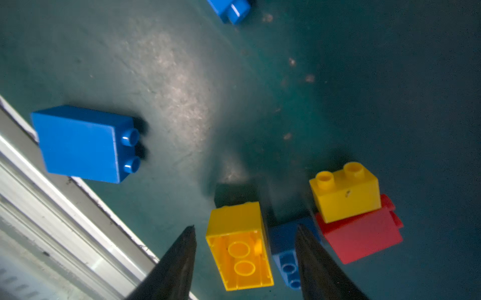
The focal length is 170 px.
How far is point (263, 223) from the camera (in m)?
0.121
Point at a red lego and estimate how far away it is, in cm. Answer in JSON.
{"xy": [358, 235], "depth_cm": 10.4}
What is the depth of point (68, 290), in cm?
14.6
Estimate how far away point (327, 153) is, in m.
0.101
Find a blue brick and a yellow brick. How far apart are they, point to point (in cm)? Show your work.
Blue brick: pixel (87, 140), depth ≈ 8.3 cm
Yellow brick: pixel (236, 232), depth ≈ 9.4 cm
Offset in the image plane ≈ 8.7 cm
Depth offset = 9.4 - 8.3 = 1.1 cm
Total distance = √(offset in the image plane² + depth offset²) = √(8.7² + 1.1²) = 8.8 cm
